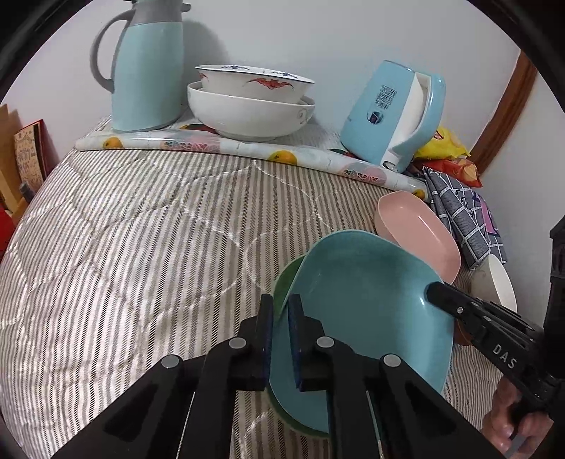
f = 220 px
The actual distance between the point at (135, 228) and the point at (124, 320) is close to 0.089 metres.
Measured from the camera, the closer of the point at (307, 299) and the point at (337, 141) is the point at (307, 299).
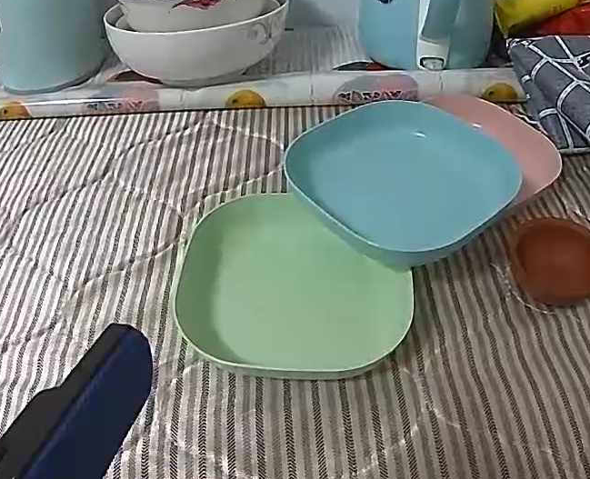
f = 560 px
The actual distance between the point at (516, 234) and the point at (186, 259) is close to 0.219 metres.
Measured from the camera, the closer of the point at (516, 234) and the point at (234, 146) is the point at (516, 234).
